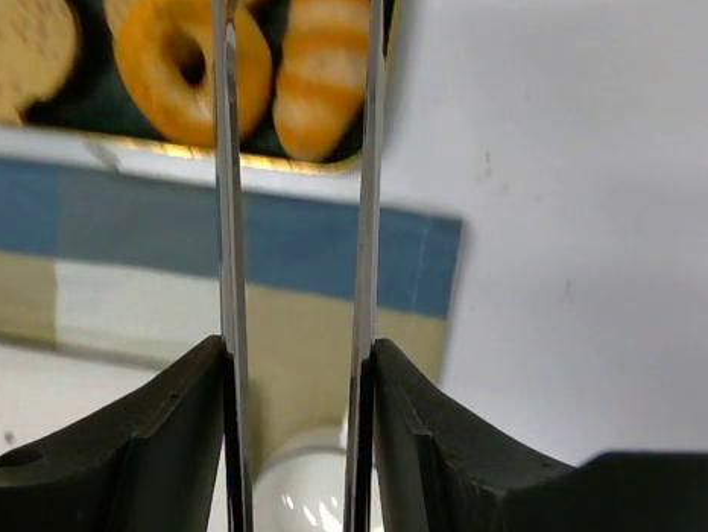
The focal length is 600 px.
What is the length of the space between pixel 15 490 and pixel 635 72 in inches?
15.12

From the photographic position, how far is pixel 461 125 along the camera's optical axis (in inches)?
14.56

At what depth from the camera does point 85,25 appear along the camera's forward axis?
1.272 ft

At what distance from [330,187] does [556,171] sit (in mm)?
138

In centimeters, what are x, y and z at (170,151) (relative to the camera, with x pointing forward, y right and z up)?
(39.5, -12.3, 7.7)

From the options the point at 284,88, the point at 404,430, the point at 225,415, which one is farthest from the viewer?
the point at 284,88

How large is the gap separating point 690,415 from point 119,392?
365mm

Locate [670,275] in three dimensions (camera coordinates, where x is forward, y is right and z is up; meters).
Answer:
(0.359, 0.186, -0.006)

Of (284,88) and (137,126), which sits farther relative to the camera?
(137,126)

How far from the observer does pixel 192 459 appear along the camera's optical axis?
0.347 feet

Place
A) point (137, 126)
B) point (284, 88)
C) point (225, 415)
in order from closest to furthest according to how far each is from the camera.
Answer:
point (225, 415), point (284, 88), point (137, 126)

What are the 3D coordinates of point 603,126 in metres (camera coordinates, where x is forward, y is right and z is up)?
(0.358, 0.147, 0.082)

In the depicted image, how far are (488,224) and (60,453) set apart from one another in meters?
0.325

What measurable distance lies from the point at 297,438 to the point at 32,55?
300 millimetres

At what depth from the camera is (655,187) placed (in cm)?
35.7

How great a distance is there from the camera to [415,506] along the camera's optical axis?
0.249ft

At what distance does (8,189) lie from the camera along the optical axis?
402 millimetres

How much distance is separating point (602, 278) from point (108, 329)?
0.325 m

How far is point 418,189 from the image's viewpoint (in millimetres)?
376

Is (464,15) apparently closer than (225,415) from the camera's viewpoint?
No

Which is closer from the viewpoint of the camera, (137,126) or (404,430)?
(404,430)

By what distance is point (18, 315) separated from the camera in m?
0.415

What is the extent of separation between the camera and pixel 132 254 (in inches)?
15.64
